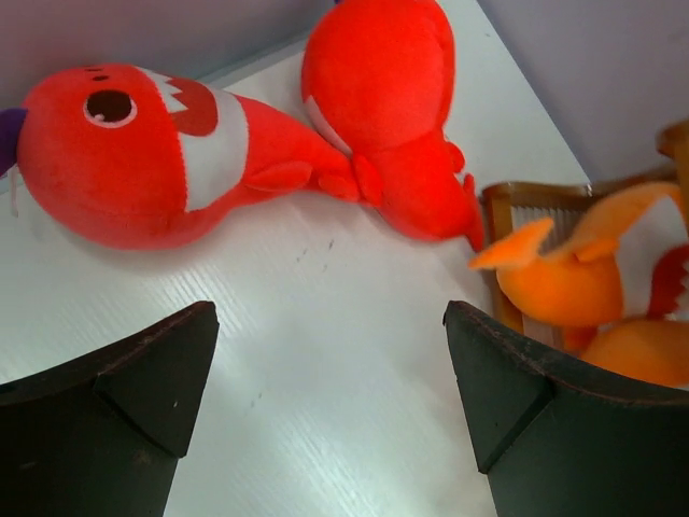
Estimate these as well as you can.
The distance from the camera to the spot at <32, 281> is 26.5 cm.
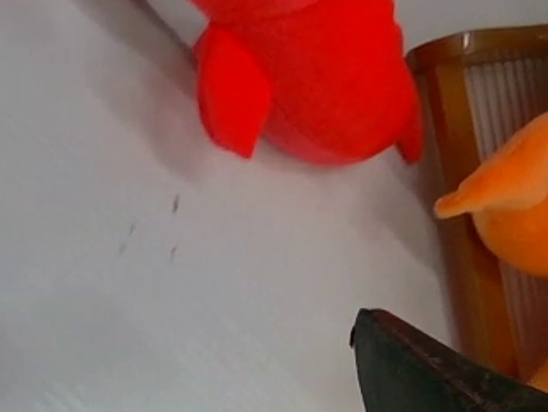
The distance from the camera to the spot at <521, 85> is 41.0 cm.
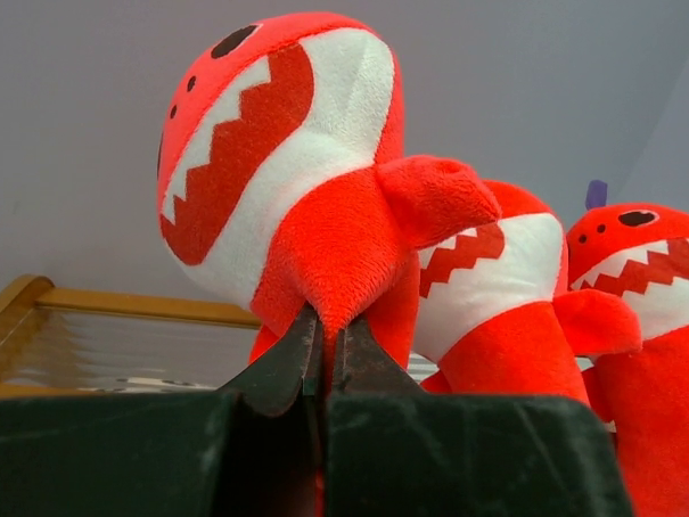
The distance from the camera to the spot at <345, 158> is 14.4 cm.
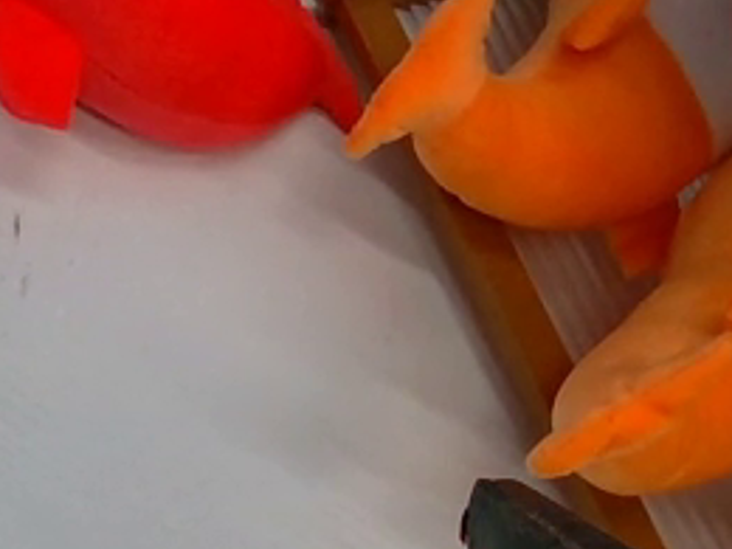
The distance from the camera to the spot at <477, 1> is 35.8 cm.
